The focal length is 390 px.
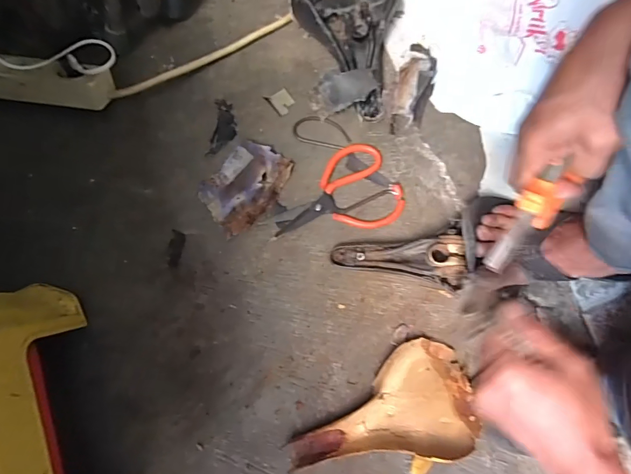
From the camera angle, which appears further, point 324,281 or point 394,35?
point 394,35

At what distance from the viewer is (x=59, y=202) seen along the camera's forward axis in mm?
543

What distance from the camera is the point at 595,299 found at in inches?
20.71

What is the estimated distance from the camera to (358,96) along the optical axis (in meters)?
0.558

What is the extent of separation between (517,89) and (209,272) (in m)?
0.510

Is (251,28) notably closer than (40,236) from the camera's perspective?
No

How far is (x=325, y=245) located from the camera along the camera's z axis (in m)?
0.547

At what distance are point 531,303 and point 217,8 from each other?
646 mm

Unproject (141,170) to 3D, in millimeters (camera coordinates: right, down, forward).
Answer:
(-250, -96, 562)

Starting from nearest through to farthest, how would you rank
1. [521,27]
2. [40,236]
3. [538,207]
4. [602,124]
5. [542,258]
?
[602,124] < [538,207] < [542,258] < [40,236] < [521,27]

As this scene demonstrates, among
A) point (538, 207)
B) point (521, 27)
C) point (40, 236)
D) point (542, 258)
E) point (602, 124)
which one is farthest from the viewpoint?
point (521, 27)

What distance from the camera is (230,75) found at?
0.603m

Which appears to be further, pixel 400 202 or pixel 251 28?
pixel 251 28

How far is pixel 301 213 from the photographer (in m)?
0.552

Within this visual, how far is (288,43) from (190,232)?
1.108 ft

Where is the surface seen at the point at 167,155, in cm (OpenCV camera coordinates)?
(-21.5, -11.8, 56.6)

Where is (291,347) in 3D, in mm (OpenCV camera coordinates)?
(-32, 145, 515)

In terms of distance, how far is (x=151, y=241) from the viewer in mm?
532

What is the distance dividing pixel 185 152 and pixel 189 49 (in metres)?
0.171

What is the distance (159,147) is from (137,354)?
0.290m

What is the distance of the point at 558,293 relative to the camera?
1.763 feet

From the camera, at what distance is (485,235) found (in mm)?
493

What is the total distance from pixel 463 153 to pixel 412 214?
4.74 inches
